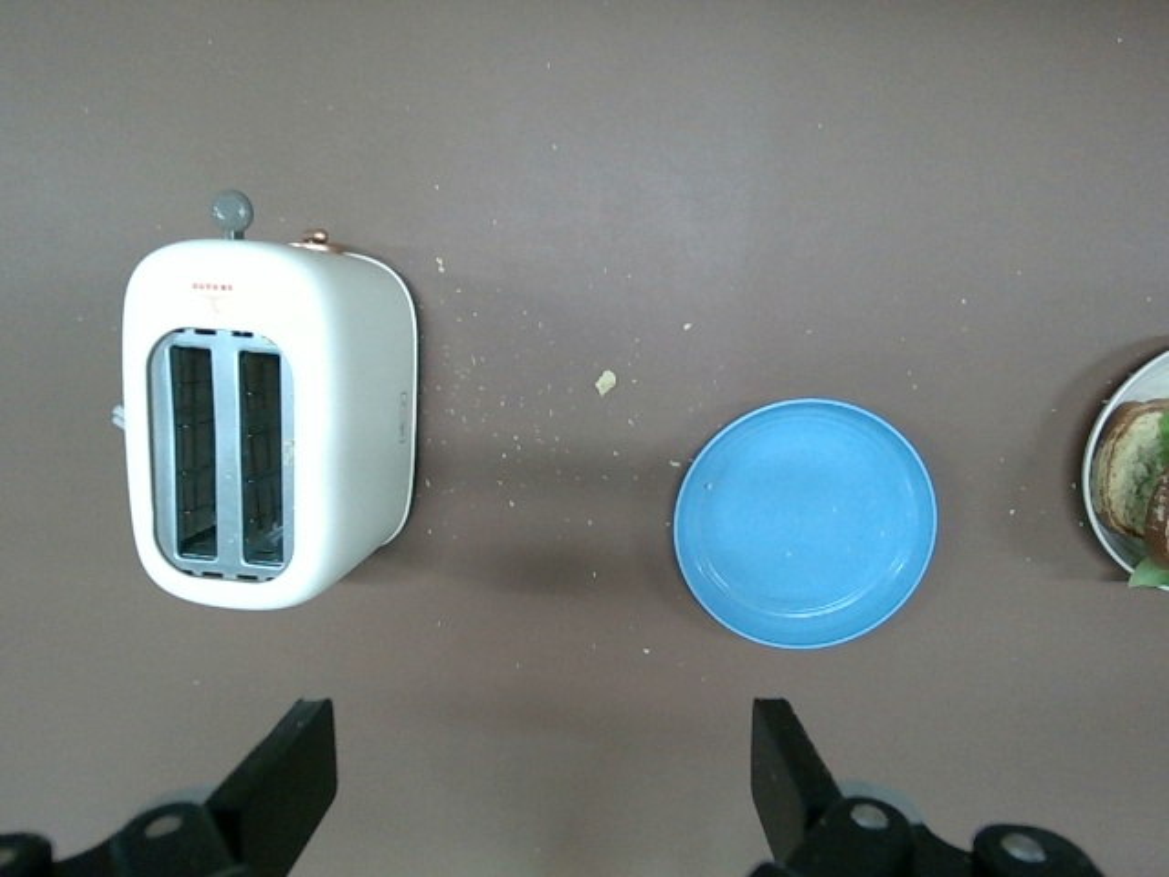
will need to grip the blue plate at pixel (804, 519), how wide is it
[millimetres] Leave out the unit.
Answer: 199
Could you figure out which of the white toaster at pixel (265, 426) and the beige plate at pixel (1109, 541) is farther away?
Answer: beige plate
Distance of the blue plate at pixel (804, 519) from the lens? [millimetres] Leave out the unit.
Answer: 555
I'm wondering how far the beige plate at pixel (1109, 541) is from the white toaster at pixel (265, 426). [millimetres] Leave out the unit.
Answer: 608
